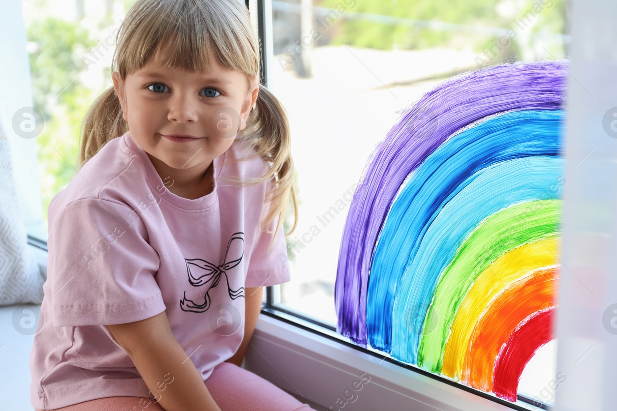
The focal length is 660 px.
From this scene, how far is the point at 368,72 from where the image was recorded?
855 millimetres

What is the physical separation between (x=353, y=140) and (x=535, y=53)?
0.91 ft

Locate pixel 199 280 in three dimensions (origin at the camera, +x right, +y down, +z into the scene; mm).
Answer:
(-140, 96, 845)

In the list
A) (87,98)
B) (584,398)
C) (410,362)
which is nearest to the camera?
(584,398)

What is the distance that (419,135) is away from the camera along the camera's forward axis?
803 mm

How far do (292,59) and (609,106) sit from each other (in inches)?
23.1

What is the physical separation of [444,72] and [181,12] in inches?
12.1

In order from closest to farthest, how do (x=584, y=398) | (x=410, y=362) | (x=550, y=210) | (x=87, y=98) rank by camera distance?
(x=584, y=398) → (x=550, y=210) → (x=410, y=362) → (x=87, y=98)

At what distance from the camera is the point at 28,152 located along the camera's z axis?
4.82ft

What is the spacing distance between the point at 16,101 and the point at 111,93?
2.15 ft

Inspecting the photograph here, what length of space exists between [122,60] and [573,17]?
1.66ft

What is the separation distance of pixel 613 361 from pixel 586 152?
0.15 m

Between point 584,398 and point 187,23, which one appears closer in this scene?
point 584,398

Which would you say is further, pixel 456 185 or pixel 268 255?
pixel 268 255

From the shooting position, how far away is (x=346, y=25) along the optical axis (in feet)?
2.89

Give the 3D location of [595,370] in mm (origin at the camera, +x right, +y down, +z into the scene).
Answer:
(211, 122, 479)

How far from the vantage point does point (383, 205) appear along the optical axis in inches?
33.5

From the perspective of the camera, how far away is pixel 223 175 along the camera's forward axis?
0.89 m

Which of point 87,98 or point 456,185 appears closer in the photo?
point 456,185

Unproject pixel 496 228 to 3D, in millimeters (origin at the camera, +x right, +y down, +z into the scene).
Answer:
(219, 27, 767)

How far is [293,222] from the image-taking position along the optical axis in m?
1.03

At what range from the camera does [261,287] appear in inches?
38.1

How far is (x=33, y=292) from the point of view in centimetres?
125
